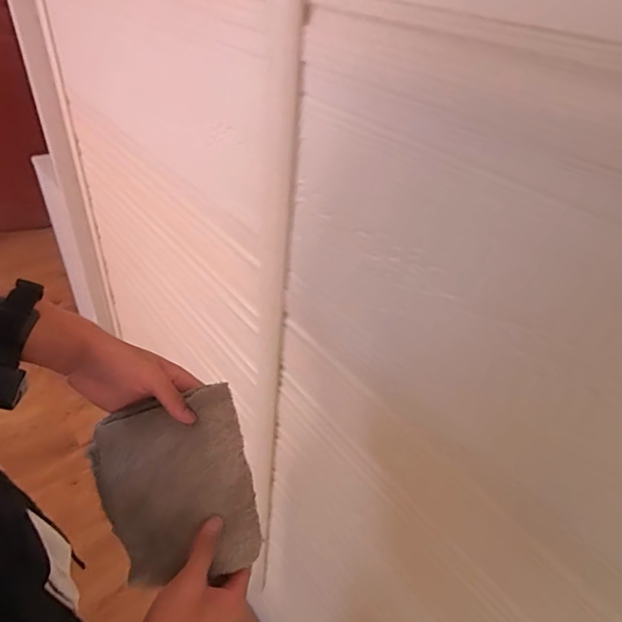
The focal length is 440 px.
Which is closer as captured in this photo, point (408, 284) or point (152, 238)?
point (408, 284)

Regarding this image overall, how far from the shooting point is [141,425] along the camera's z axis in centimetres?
42.4

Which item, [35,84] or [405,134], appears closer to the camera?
[405,134]

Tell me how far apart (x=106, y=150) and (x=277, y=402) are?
0.73 m

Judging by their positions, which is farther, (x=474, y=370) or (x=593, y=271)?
(x=474, y=370)

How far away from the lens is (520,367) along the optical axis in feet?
0.99

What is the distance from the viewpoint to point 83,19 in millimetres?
851

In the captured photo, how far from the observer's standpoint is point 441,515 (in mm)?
436

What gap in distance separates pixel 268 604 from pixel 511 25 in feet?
3.78

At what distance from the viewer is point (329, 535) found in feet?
2.21

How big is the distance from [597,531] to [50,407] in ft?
5.67

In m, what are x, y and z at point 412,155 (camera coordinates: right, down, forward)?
(0.074, -0.112, 0.320)

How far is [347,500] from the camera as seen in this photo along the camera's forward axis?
0.58 metres

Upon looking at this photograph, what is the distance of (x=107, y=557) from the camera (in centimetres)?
118.3

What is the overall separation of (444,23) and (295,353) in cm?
38.2

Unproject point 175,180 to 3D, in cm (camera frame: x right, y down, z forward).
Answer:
(-22.6, -21.7, 75.0)

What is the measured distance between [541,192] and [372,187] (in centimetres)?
13.1

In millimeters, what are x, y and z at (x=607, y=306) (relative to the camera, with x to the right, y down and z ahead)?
(173, -3, 252)

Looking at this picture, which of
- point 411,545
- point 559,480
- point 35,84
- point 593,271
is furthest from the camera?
point 35,84

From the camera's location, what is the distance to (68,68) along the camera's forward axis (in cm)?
101.7

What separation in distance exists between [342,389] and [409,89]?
0.31 metres

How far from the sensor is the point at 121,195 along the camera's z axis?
1.02m

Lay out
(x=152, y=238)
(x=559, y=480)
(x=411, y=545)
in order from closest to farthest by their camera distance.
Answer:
(x=559, y=480), (x=411, y=545), (x=152, y=238)
